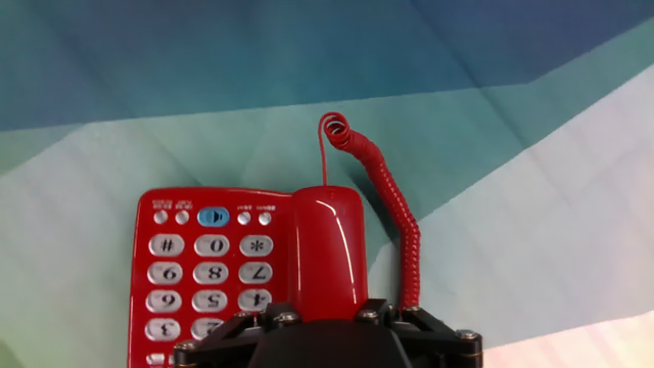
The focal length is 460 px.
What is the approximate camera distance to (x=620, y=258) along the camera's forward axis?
0.38 m

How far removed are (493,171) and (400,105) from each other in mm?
91

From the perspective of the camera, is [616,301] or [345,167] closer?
[345,167]

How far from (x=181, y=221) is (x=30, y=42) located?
0.552 ft

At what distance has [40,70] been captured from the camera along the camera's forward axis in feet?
1.08

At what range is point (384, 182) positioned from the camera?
33.5cm

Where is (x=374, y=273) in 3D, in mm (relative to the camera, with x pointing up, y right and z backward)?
(-65, 34, -364)

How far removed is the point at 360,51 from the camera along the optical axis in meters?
0.35

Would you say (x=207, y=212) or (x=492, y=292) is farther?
(x=492, y=292)

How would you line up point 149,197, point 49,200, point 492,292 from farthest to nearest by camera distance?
point 492,292 > point 49,200 > point 149,197

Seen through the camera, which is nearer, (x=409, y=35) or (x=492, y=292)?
(x=409, y=35)

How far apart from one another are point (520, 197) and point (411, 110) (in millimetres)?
113

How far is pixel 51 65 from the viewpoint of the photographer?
0.33 meters

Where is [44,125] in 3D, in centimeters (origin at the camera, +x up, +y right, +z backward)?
(4.7, -20.5, -33.1)

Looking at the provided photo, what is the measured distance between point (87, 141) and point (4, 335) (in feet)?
0.52

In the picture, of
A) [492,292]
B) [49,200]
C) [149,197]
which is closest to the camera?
[149,197]

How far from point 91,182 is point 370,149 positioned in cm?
20.4

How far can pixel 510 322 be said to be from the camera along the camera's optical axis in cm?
37.8

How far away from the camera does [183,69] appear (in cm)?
33.7

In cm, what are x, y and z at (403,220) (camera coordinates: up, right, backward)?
(-2.3, 5.5, -34.9)

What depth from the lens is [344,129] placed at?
0.28 metres

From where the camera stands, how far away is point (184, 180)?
0.34 m

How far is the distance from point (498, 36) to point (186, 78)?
0.779ft
